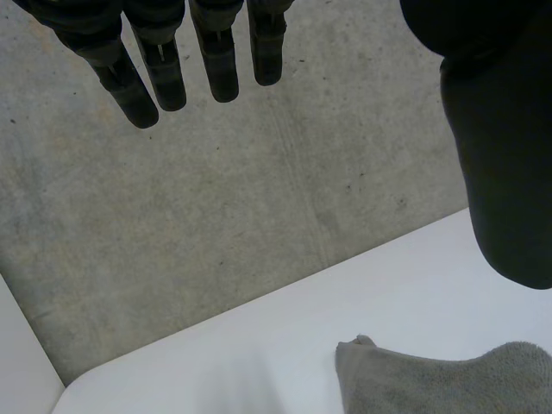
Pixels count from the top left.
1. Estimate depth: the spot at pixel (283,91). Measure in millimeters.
It's roughly 658 millimeters from the lens.
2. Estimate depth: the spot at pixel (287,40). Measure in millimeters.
It's roughly 645 millimeters from the lens.
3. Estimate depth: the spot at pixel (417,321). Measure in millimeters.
It's roughly 497 millimeters from the lens.
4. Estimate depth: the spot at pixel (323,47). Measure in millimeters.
It's roughly 663 millimeters from the lens.
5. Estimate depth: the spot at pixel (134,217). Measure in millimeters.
It's roughly 628 millimeters from the lens.
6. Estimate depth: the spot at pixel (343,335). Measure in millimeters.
It's roughly 515 millimeters from the lens.
